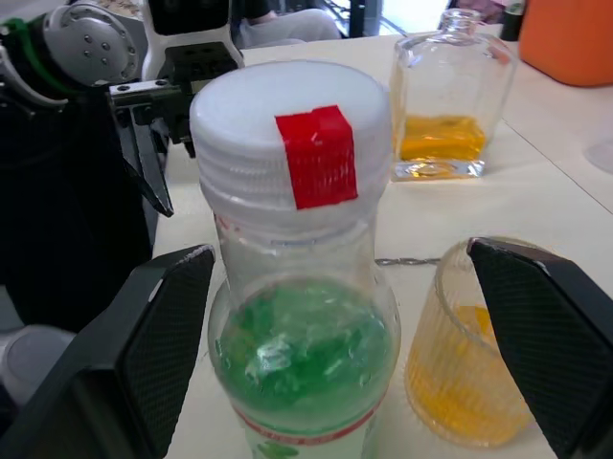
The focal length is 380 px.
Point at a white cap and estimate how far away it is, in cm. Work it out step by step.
Position in the image: (245, 179)
Edge pixels: (196, 154), (390, 140)
Span in the image = sqrt((390 - 196)^2 + (154 - 140)^2) = 195 px
Actual span ≈ 3.6 cm
Depth = focal length * actual span / span in the image = 380 * 3.6 / 195 = 7.0 cm
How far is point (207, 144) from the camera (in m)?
0.07
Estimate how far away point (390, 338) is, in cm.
11.7
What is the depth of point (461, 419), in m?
0.19
